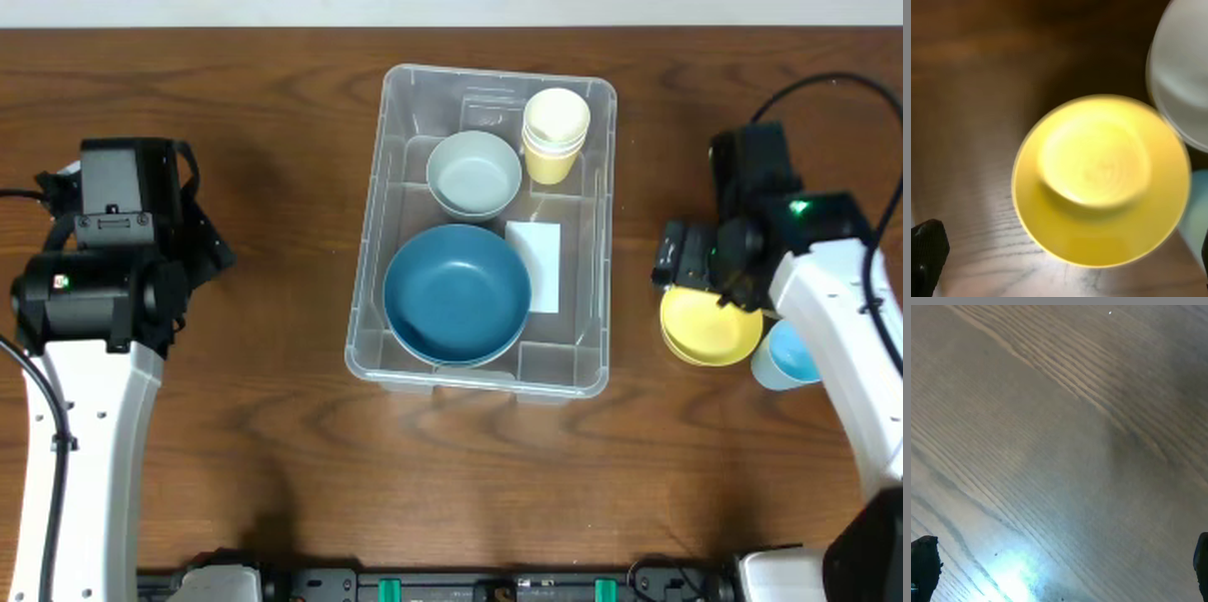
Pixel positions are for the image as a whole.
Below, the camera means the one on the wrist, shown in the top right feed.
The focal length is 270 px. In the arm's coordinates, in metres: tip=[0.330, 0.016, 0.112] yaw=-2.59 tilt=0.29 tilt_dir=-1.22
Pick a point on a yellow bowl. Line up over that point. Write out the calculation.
Yellow bowl: pixel (1100, 178)
Going straight down, the gripper lands at: (1063, 169)
Offset right in the image ≈ 0.030 m
Offset up in the image ≈ -0.008 m
Image right, in the arm's axes = (cos(yaw), sin(yaw)) = (cos(-2.59), sin(-2.59)) = (-0.852, -0.524)
Image up, in the arm's axes = (-sin(yaw), cos(yaw)) = (0.524, -0.852)
Move = offset right × image right + offset up × image up = 0.030 × (-0.852, -0.524) + (-0.008) × (0.524, -0.852) = (-0.030, -0.009) m
Target = tip + move = (0.330, 0.016) + (-0.030, -0.009) = (0.300, 0.007) m
Length of the move = √((-0.030)² + (-0.009)²) = 0.031 m
Lined up to begin with (within 0.02 m)? 0.031 ≥ 0.02, so no
